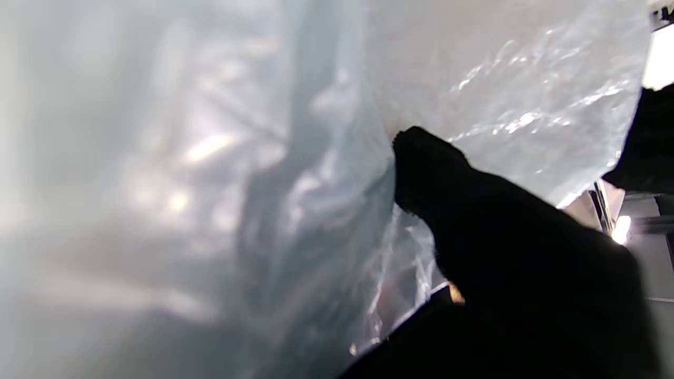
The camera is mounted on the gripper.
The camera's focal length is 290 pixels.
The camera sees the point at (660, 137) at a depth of 7.1 in.
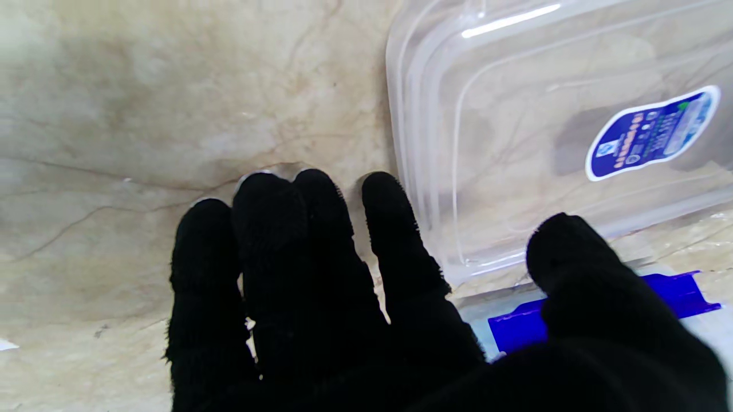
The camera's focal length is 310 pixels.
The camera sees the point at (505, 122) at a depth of 4.9 in.
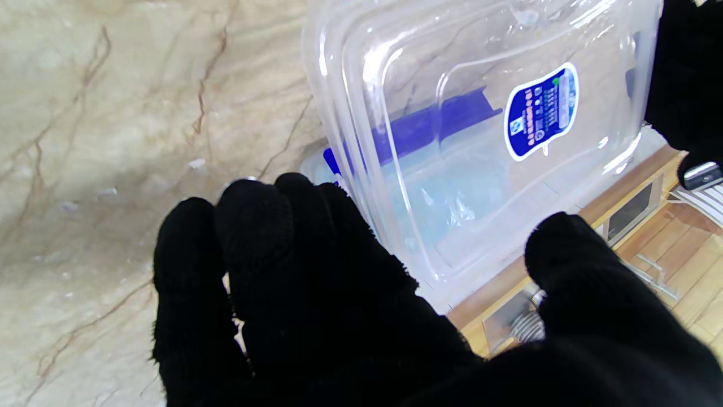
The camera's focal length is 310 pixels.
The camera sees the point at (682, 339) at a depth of 2.5 in.
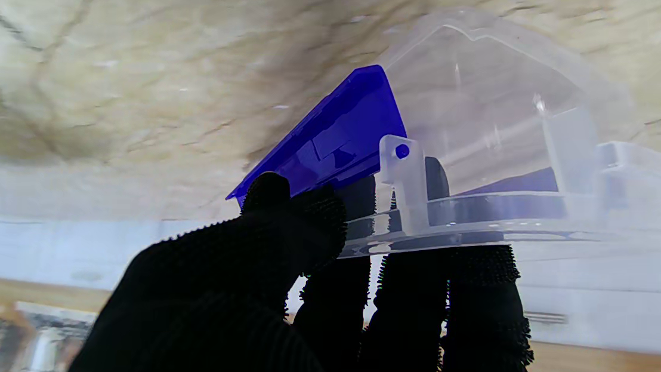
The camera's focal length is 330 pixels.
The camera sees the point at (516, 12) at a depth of 4.7 in.
